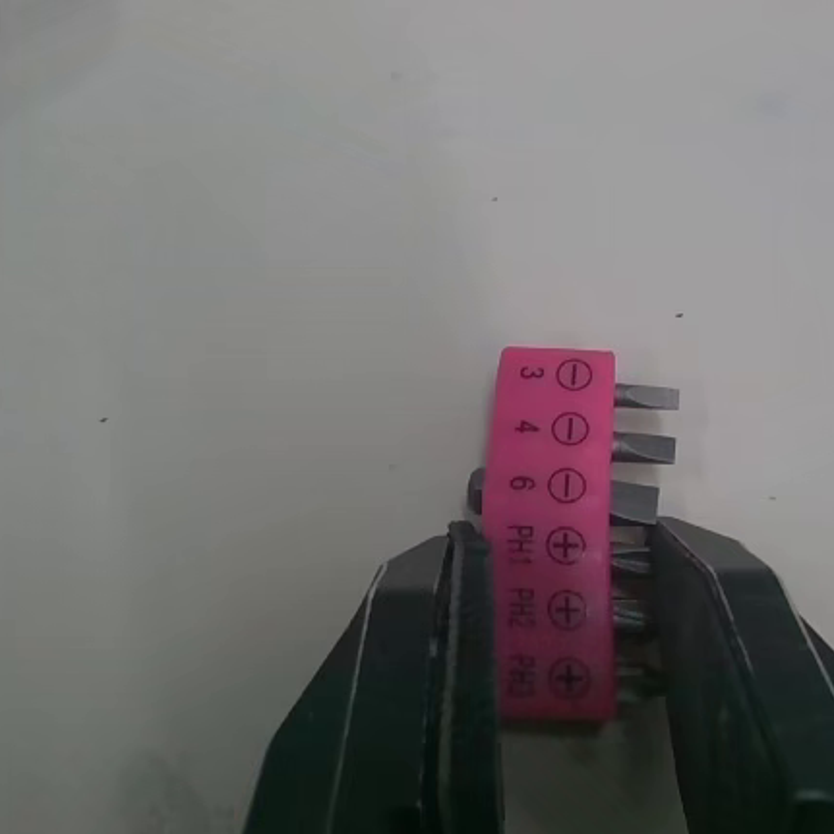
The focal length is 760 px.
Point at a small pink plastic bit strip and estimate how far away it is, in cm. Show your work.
Pixel: (544, 504)
Endpoints: (518, 719), (599, 353)
Size in pixels = √((599 − 518)² + (719 − 353)²) = 375 px
Real size ≈ 4.7 cm
Depth = focal length × real size / size in pixels = 760 × 4.7 / 375 = 9.5 cm
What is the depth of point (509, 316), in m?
0.111
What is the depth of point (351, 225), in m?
0.117
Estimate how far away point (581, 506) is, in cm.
9.5
